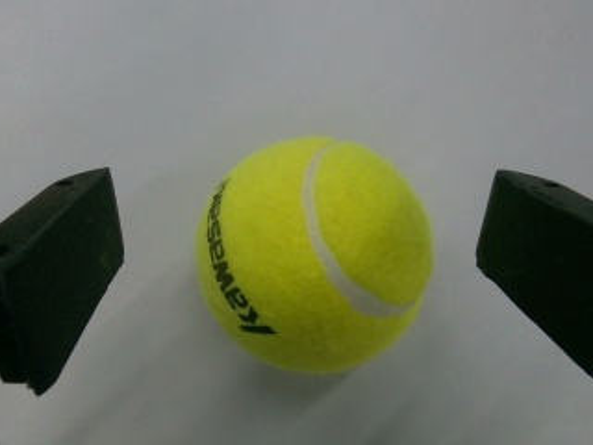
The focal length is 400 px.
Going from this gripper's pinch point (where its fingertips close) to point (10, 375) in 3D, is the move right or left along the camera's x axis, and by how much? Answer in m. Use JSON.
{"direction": "left", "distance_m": 0.047}

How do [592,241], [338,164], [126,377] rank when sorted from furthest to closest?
[126,377] → [338,164] → [592,241]

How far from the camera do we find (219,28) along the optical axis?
0.167 metres

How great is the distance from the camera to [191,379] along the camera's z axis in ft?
0.449

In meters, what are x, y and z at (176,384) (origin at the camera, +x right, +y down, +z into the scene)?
(-0.041, 0.056, 0.136)

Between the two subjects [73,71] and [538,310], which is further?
[73,71]

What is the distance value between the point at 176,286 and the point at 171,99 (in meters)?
0.074

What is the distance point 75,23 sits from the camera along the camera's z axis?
6.38 inches

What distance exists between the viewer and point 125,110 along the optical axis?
0.511ft

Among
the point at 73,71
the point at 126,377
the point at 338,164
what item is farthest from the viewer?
the point at 73,71

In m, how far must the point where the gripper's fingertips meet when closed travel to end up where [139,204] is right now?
0.070

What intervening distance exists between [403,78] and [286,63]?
0.049 metres

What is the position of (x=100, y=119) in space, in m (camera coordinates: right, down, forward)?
(-0.077, -0.041, 0.154)

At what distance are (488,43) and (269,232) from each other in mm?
147

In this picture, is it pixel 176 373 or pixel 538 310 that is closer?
pixel 538 310

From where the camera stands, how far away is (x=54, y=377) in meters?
0.069

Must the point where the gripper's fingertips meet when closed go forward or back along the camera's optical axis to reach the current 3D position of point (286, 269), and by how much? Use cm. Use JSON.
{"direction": "back", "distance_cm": 1.9}

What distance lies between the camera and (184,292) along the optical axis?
0.469ft

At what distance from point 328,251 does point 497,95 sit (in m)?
0.128

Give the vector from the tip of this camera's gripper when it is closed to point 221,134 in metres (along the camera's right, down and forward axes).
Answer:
(-0.028, -0.030, 0.049)

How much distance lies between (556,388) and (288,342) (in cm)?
11.5

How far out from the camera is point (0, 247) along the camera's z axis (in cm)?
6.2

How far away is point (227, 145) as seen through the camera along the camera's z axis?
15.6 cm

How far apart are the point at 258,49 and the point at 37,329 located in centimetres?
13.8

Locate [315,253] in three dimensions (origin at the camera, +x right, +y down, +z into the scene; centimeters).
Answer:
(0.4, 0.7, 8.8)

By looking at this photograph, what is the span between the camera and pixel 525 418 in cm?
14.6

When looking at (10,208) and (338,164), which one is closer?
(338,164)
